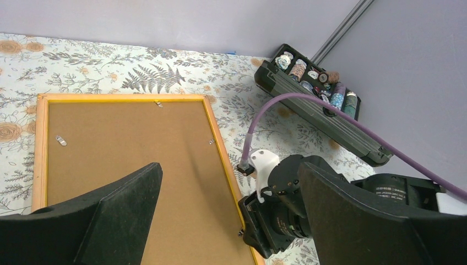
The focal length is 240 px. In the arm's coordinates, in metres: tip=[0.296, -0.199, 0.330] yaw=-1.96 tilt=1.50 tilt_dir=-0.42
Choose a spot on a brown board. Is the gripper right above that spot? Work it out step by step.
Brown board: at (124, 133)
Where the gripper would land: (157, 250)
Gap right in the image: about -0.101 m
Gap up in the image: about 0.203 m
Image right, in the arm's axes = (cos(yaw), sin(yaw)) = (cos(-1.96), sin(-1.96)) = (-0.379, -0.925)
Image up, in the arm's axes = (-sin(yaw), cos(yaw)) = (0.925, -0.379)
Move = gap right * image right + gap up * image up = -0.101 * (-0.379, -0.925) + 0.203 * (0.925, -0.379) = (0.226, 0.016) m
Goal = tip + move = (0.296, -0.199) + (0.226, 0.016) = (0.522, -0.183) m
Length of the move = sqrt(0.226^2 + 0.016^2) = 0.227 m
Lined up (within 0.02 m)? 0.227 >= 0.02, so no
